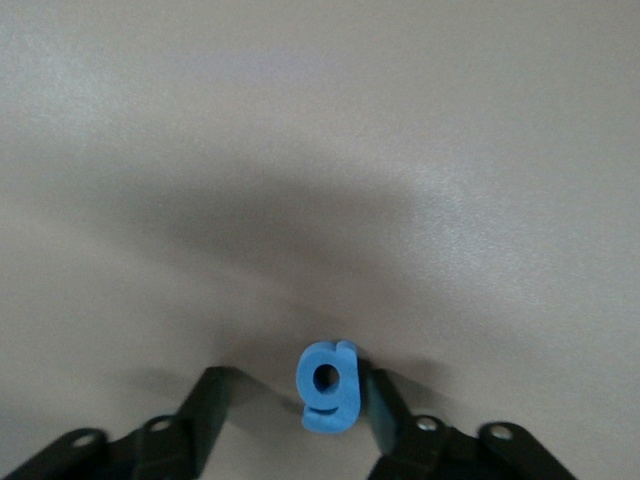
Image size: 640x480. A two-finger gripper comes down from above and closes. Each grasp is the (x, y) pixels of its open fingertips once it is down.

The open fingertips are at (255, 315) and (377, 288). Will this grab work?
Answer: No

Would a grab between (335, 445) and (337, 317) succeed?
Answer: Yes

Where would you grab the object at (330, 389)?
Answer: [[272, 384], [387, 381]]

